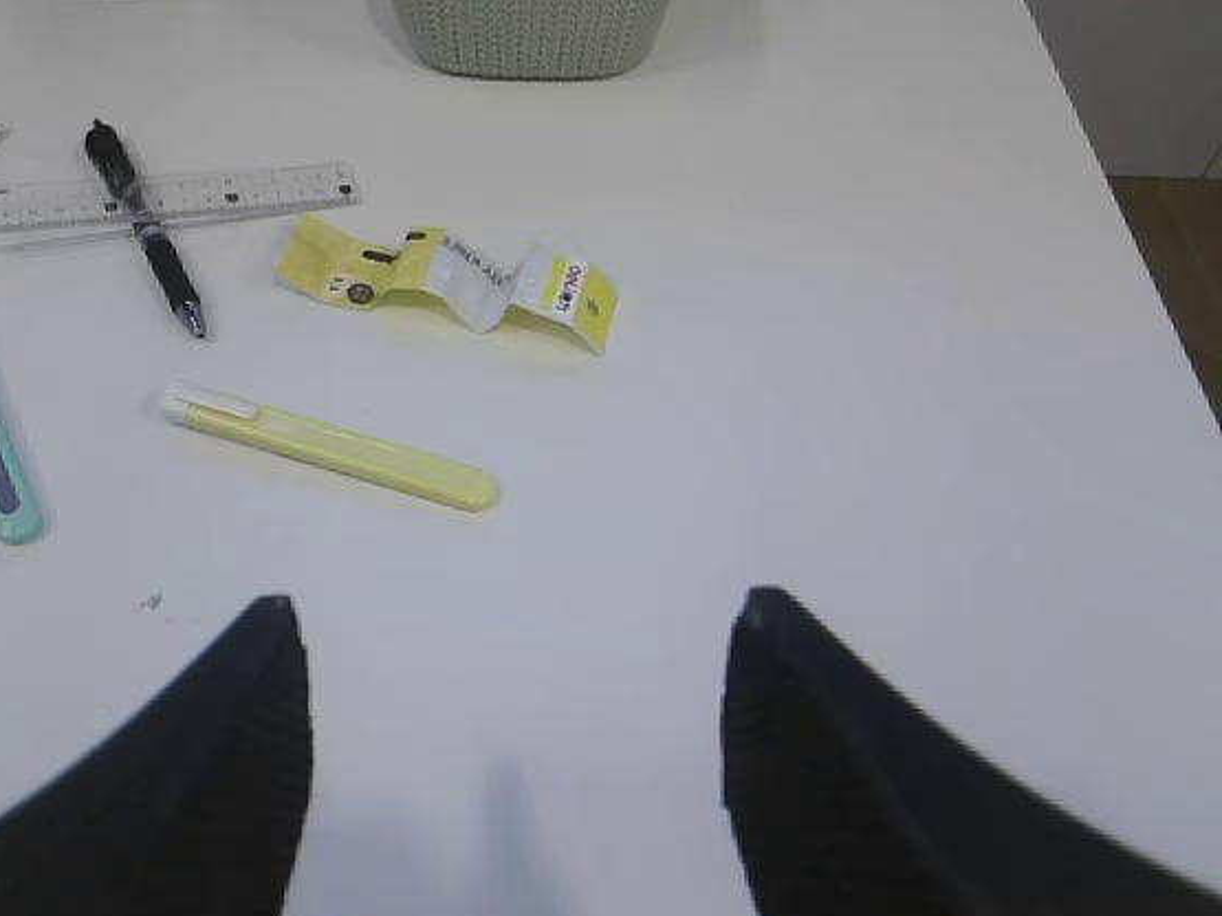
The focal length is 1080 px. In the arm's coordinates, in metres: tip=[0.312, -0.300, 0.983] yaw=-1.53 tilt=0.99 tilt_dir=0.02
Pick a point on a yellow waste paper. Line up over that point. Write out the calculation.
Yellow waste paper: pixel (333, 267)
Going straight down, the gripper lands at: (480, 901)
Gap right in the picture ≈ -0.062 m
Gap up in the picture ≈ 0.248 m
Picture right, in the arm's axes = (cos(yaw), sin(yaw)) = (cos(-1.53), sin(-1.53)) = (0.041, -0.999)
Picture up, in the arm's axes = (-sin(yaw), cos(yaw)) = (0.999, 0.041)
Move = gap right · picture right + gap up · picture up = -0.062 · (0.041, -0.999) + 0.248 · (0.999, 0.041) = (0.245, 0.072) m
Target = tip + move = (0.312, -0.300) + (0.245, 0.072) = (0.557, -0.228) m
Distance to move = √(0.245² + 0.072²) = 0.255 m
Lined up already (within 0.02 m)? 0.255 ≥ 0.02, so no
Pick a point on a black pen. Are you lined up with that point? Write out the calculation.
Black pen: pixel (108, 157)
Going straight down, the gripper lands at: (480, 901)
Gap right in the picture ≈ -0.165 m
Gap up in the picture ≈ 0.307 m
Picture right, in the arm's axes = (cos(yaw), sin(yaw)) = (cos(-1.53), sin(-1.53)) = (0.041, -0.999)
Picture up, in the arm's axes = (-sin(yaw), cos(yaw)) = (0.999, 0.041)
Move = gap right · picture right + gap up · picture up = -0.165 · (0.041, -0.999) + 0.307 · (0.999, 0.041) = (0.300, 0.177) m
Target = tip + move = (0.312, -0.300) + (0.300, 0.177) = (0.612, -0.123) m
Distance to move = √(0.300² + 0.177²) = 0.348 m
Lined up (within 0.02 m)? 0.348 ≥ 0.02, so no
